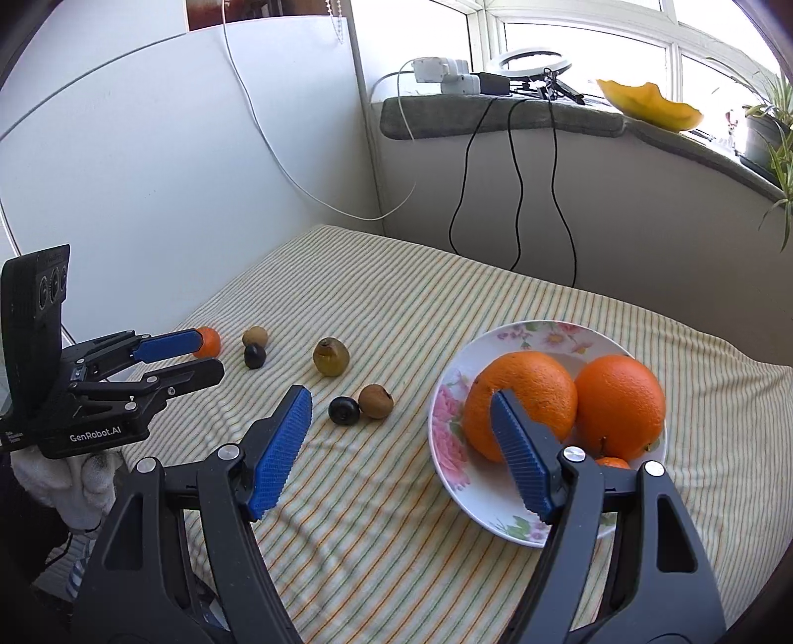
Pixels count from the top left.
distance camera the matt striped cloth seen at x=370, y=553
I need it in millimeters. 149
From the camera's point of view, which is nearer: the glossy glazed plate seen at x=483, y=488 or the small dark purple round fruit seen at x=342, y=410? glossy glazed plate
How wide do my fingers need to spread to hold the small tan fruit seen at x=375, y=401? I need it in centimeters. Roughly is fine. 3
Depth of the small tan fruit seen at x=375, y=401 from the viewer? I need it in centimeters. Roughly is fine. 22
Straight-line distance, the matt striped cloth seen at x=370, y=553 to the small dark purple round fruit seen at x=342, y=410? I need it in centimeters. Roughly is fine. 11
